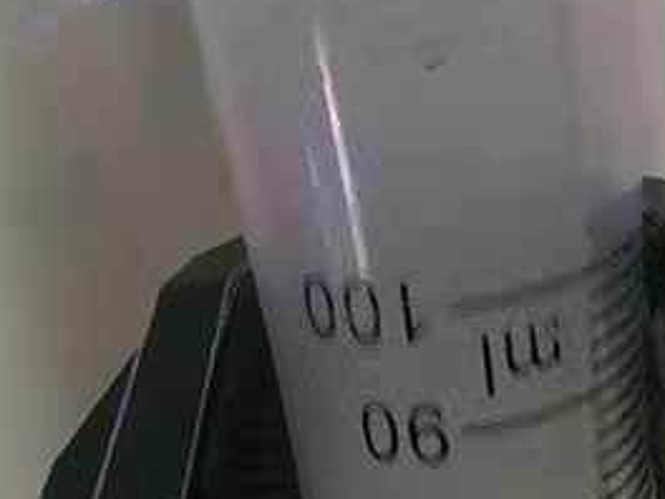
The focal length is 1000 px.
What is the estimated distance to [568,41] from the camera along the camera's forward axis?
0.229 feet

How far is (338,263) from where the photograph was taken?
7.3 centimetres

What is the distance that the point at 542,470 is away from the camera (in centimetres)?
7.7

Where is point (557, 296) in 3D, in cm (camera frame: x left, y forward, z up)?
(-1.6, 7.2, -0.3)

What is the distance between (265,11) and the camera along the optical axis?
0.229 feet

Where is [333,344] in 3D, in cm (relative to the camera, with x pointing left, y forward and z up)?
(0.0, 7.5, -0.7)

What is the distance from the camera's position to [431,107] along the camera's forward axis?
0.069m

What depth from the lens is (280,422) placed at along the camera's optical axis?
0.080m

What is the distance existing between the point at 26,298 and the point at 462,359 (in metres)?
0.068

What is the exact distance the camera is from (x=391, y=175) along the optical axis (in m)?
0.070

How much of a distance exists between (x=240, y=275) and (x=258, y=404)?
0.038 ft

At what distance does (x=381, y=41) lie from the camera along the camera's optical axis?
6.8 cm

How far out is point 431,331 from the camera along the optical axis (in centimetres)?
7.2

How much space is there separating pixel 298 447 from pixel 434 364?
14 mm

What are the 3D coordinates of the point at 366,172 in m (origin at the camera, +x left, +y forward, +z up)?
(-0.002, 0.070, 0.005)

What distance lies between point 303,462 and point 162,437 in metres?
0.017

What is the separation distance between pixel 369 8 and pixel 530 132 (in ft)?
0.047

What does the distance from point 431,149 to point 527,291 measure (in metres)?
0.012
